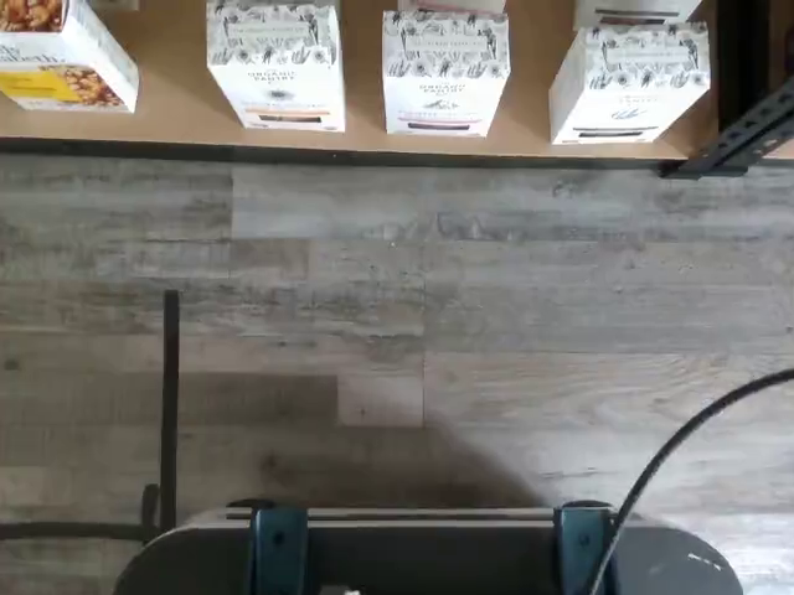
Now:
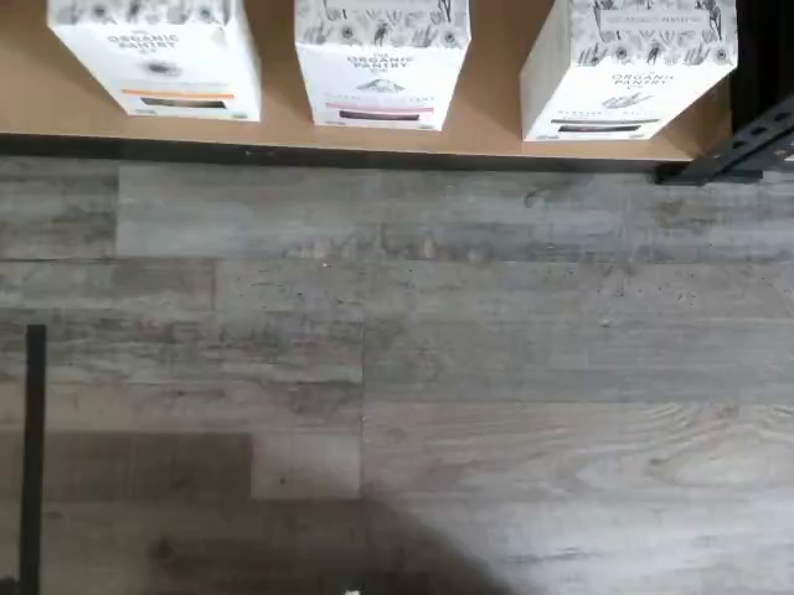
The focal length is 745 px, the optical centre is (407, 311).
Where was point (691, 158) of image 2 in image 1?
[686, 156]
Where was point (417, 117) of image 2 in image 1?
[468, 127]
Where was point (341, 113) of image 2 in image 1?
[409, 124]
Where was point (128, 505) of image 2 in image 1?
[243, 429]
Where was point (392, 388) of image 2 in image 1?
[447, 341]
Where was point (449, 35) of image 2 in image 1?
[494, 68]
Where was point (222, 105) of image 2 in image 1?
[319, 120]
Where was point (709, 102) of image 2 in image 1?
[700, 111]
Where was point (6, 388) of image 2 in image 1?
[149, 339]
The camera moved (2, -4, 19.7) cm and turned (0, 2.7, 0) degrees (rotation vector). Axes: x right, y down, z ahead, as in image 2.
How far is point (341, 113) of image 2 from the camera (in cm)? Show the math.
Match in image 1: (409, 124)
Lens distortion: small
With the camera's turn undone = (409, 124) rotated by (0, -2.7, 0) degrees = (374, 124)
Parallax in x = 374 - 341 = 33 px
Pixels from centre = 374 - 407 = -33 px
Depth = (focal length * move right - pixels from centre * move ahead) / parallax = (745 * 2 - (-33) * 19.7) / 33 = (1490 - (-650.1)) / 33 = 2140.1 / 33 = 64.9 cm
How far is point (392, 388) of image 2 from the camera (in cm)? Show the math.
Match in image 1: (447, 341)
Lens distortion: small
With the camera's turn undone = (447, 341) rotated by (0, -2.7, 0) degrees = (412, 341)
Parallax in y = 341 - 388 = -47 px
Pixels from centre = 341 - 311 = 30 px
Depth = (focal length * move down - pixels from centre * move ahead) / parallax = (745 * (-4) - 30 * 19.7) / (-47) = (-2980 - 591) / (-47) = -3571 / (-47) = 76.0 cm
